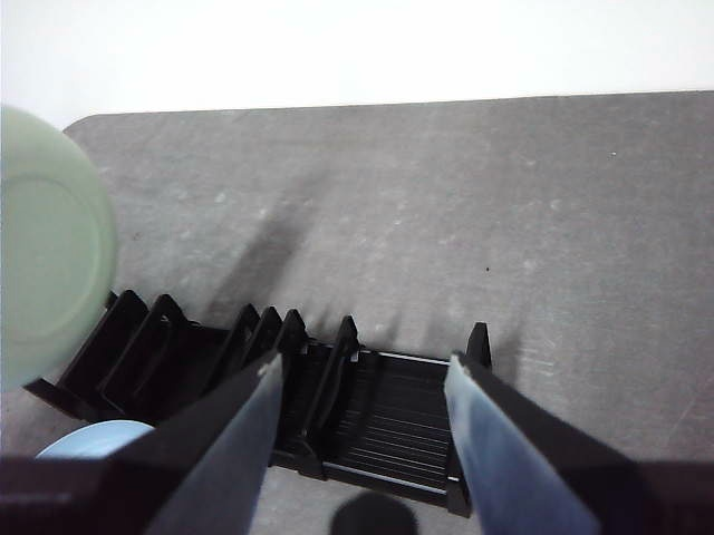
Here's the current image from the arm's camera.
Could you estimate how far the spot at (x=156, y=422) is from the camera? 455 mm.
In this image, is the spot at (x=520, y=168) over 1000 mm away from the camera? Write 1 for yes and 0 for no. 0
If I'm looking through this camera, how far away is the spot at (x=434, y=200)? 580 mm.
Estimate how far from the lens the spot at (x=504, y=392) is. 104 mm.
